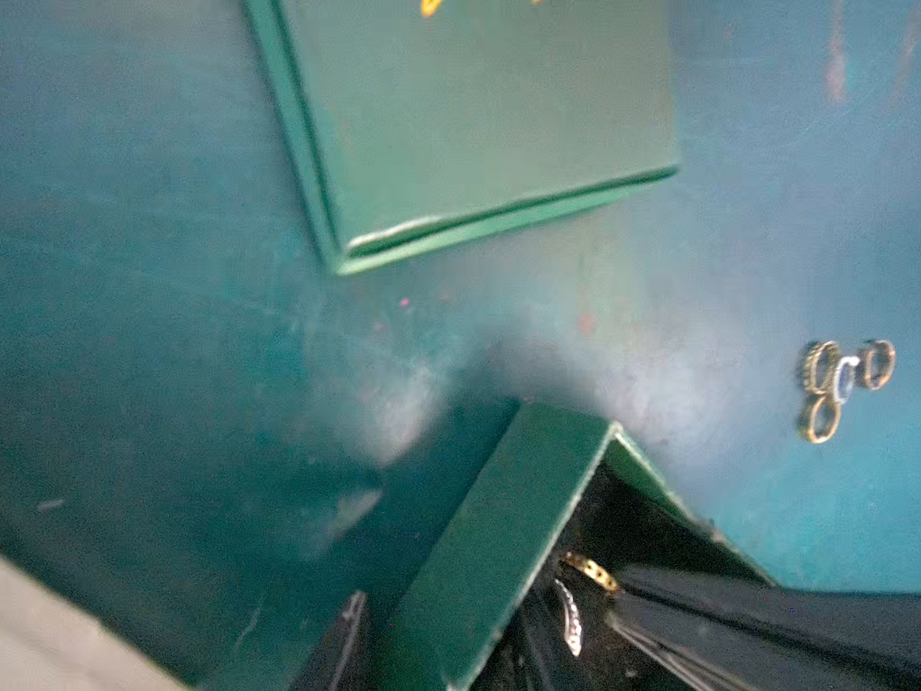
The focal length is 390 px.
camera to the green box at <475, 118> distance pls
I need it in inches. A rough figure will do. 3 inches
to point at the green box at <475, 118> how must the gripper move in left right and up down
I need it in inches. A rough figure will do. 0 inches to the right, then 4 inches up
